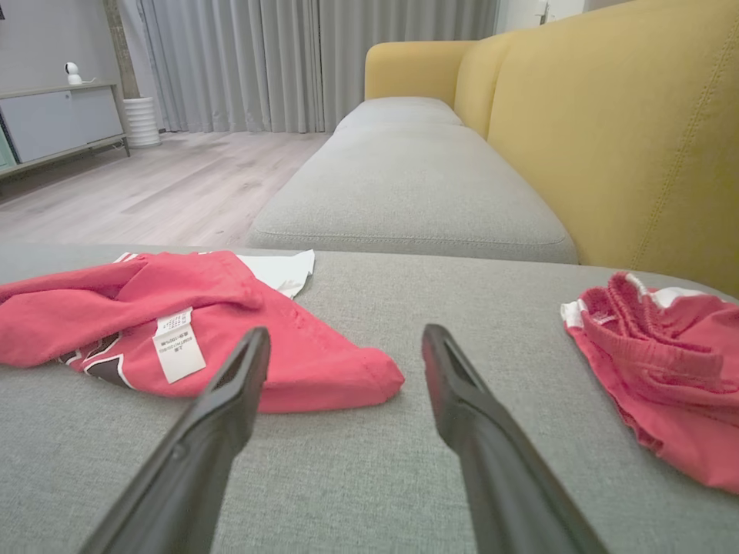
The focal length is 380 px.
The camera is separated from point (93,512) by 17.3 cm.
From the look of it, point (602,127) is 65.2 cm from the camera.
From the lens, point (387,134) is about 120.9 cm away.
The direct distance between point (125,227) and point (93,512) works out to 167.4 cm.
